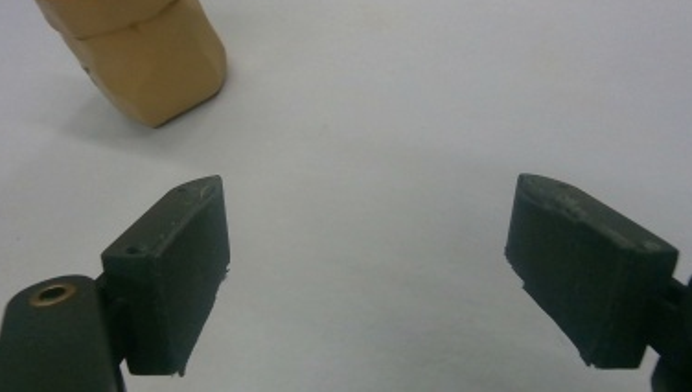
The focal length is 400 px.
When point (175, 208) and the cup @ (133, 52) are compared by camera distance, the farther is the cup @ (133, 52).
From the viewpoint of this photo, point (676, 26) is 21.5 centimeters away.
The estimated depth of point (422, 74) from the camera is 22.0 centimeters.
